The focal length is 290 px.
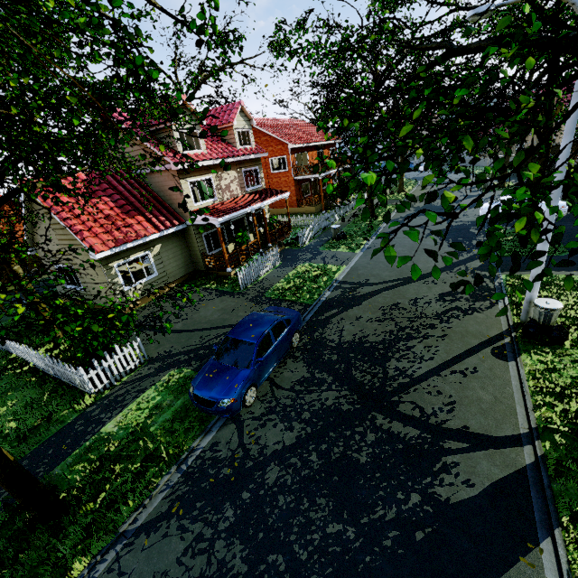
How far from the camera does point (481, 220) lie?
7.68 feet

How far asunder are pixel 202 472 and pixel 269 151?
2911cm

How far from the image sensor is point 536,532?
478cm

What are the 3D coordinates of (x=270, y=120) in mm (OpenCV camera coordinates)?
(-2054, -18686, 32062)

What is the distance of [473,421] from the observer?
6.71m

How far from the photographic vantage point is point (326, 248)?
19.5m

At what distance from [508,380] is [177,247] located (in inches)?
628

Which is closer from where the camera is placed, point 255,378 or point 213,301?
point 255,378

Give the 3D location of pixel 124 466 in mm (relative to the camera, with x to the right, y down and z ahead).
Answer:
(-3948, 4250, 6922)

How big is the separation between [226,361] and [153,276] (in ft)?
30.6

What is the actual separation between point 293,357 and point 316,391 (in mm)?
1774

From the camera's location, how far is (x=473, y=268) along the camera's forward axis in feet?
45.3

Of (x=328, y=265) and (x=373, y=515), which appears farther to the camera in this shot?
(x=328, y=265)

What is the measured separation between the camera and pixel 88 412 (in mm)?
8664

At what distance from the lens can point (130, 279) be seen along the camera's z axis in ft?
58.3

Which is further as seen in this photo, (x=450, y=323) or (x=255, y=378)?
(x=450, y=323)

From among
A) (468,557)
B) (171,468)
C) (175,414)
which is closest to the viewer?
(468,557)

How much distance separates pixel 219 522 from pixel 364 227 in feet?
70.1

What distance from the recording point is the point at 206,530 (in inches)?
216

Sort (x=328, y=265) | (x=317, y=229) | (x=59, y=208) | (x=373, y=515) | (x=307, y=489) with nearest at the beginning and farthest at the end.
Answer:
(x=373, y=515), (x=307, y=489), (x=59, y=208), (x=328, y=265), (x=317, y=229)

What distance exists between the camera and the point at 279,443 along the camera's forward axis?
6.91 meters

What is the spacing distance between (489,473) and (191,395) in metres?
7.04

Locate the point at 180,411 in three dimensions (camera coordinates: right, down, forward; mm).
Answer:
(-3104, 3490, 8242)
